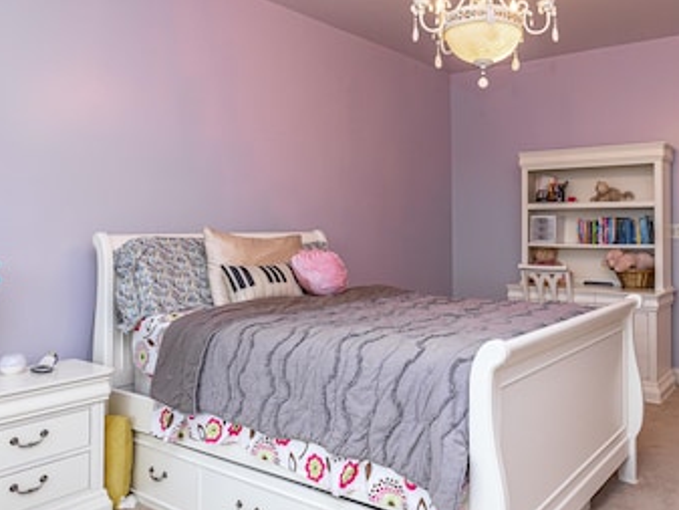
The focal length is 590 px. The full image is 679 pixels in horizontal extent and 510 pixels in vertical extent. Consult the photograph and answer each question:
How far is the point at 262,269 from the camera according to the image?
3.15m

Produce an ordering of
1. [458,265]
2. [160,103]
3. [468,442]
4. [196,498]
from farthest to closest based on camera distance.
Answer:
[458,265], [160,103], [196,498], [468,442]

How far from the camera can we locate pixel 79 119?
119 inches

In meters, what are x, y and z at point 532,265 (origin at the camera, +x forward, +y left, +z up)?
(4.55, -1.55, -0.08)

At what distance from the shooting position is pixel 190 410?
2434 millimetres

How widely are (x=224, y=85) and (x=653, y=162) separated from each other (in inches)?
115

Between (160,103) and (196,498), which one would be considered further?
(160,103)

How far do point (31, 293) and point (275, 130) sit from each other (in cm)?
162

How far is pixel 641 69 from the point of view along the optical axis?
13.6 ft

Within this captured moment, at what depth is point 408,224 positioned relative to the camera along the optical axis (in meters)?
4.84

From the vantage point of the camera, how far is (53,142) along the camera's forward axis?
2.93 m

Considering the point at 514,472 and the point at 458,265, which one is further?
the point at 458,265

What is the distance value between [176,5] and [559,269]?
9.29 feet

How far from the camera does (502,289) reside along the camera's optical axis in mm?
5039

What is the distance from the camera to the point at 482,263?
16.9 ft

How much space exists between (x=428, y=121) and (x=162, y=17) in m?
2.42

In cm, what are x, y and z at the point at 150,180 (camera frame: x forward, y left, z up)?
(328, 94, 40)

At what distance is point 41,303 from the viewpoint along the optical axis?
295 cm

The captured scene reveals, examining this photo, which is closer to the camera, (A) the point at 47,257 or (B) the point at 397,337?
(B) the point at 397,337

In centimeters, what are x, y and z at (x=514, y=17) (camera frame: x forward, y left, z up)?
(214, -67, 91)

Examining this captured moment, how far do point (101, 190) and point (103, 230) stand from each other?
0.19m

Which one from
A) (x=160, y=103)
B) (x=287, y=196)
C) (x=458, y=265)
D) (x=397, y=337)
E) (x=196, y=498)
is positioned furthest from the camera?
(x=458, y=265)

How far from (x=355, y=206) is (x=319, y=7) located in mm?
1384
